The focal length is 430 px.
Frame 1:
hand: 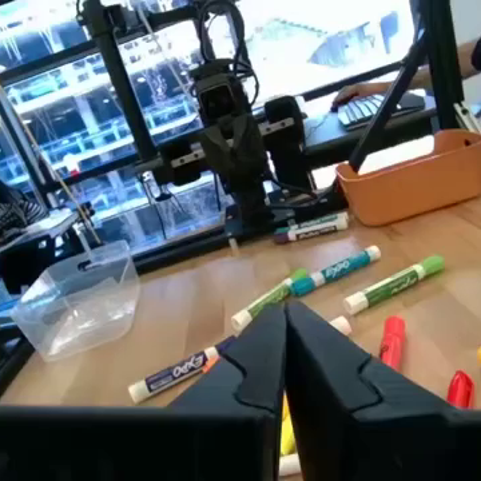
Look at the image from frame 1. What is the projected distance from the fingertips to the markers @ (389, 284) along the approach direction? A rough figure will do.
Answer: 31 cm
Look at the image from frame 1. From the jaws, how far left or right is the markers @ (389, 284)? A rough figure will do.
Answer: right by 14 cm
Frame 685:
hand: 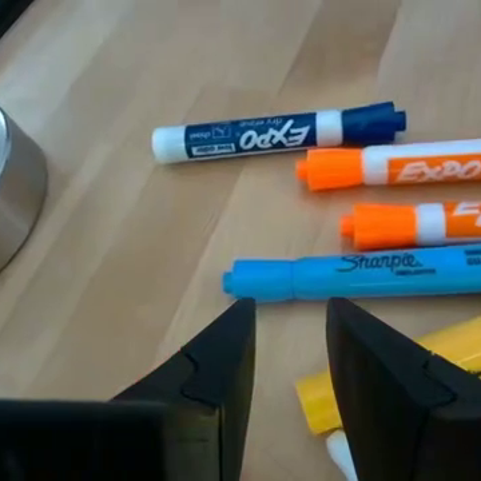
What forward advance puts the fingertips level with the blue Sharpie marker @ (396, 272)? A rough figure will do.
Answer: 5 cm
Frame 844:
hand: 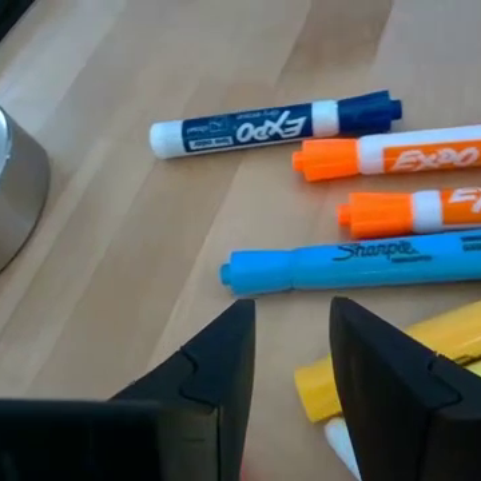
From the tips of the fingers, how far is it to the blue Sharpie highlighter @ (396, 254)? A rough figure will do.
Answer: 7 cm
